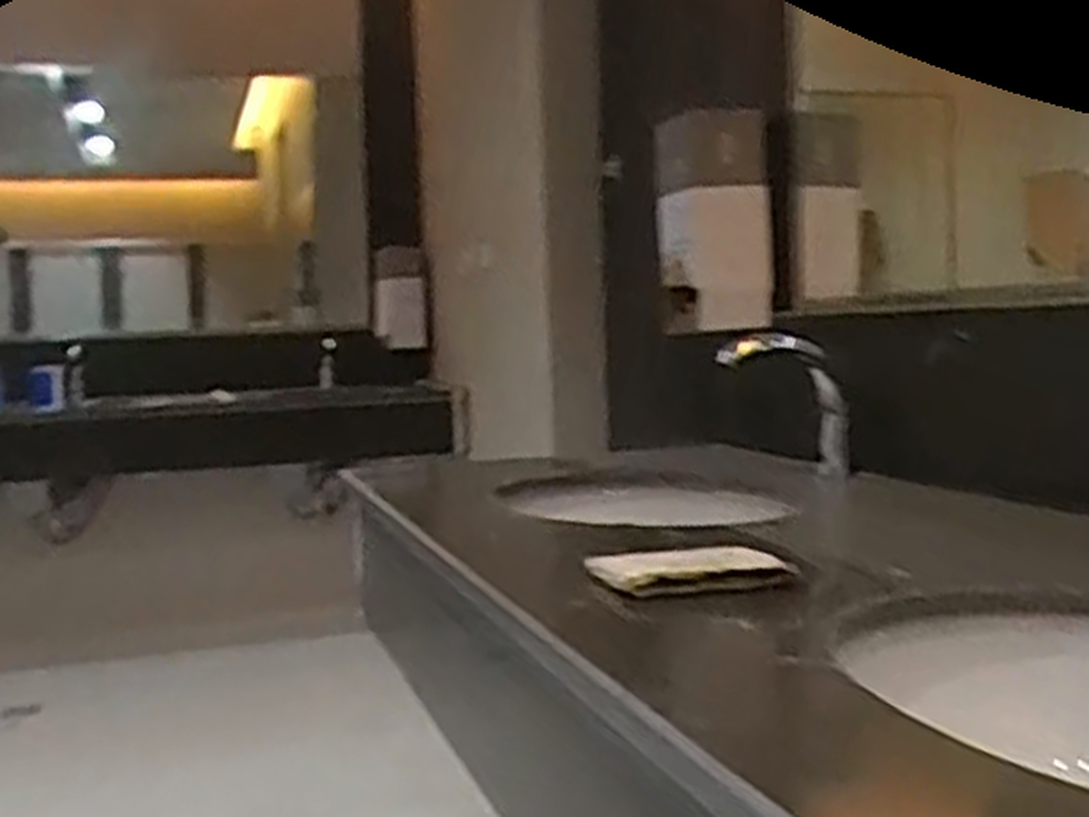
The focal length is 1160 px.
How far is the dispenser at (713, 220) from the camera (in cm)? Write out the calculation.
Edges: (707, 109), (718, 332)
Real size ≈ 31.2 cm
Size in the image = √((718 - 707)² + (332 - 109)²) = 223 px
Distance from the camera = focal length × real size / size in the image = 1160 × 31.2 / 223 = 162.3 cm
